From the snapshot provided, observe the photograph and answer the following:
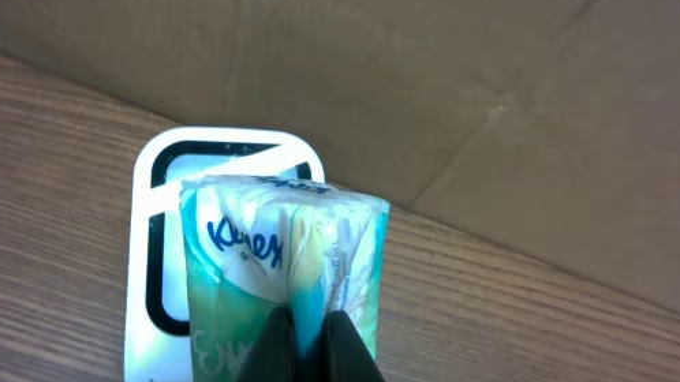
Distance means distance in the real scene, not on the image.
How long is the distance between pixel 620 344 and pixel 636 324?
0.026 metres

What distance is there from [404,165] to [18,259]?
23.3cm

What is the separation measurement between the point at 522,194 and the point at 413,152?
0.075 metres

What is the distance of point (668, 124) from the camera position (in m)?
0.221

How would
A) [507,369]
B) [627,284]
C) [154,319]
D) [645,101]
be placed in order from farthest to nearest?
1. [627,284]
2. [507,369]
3. [645,101]
4. [154,319]

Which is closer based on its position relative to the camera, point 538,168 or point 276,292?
point 276,292

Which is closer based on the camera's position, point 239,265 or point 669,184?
point 239,265

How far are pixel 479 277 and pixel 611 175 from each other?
10.7 centimetres

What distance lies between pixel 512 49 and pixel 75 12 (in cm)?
25.5

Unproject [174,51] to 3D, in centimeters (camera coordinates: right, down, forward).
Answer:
(-10.2, -8.6, 26.5)

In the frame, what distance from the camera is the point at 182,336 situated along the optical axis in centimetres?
18.4

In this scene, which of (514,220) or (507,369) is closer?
(507,369)

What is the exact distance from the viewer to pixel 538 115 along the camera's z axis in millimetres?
237

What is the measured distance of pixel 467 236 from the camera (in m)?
0.329

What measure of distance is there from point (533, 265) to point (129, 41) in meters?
0.319

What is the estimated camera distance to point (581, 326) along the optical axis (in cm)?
31.7

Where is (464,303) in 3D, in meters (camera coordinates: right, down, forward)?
(0.083, 0.075, 0.301)

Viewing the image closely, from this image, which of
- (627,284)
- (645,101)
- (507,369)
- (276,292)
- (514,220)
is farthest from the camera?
(627,284)

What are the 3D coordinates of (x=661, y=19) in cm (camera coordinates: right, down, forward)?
(13.2, -7.1, 18.2)

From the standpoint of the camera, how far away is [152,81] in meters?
0.290

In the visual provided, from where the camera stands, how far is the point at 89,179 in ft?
0.888

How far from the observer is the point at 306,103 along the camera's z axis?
0.272 meters

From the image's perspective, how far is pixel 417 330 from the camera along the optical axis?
28.3cm
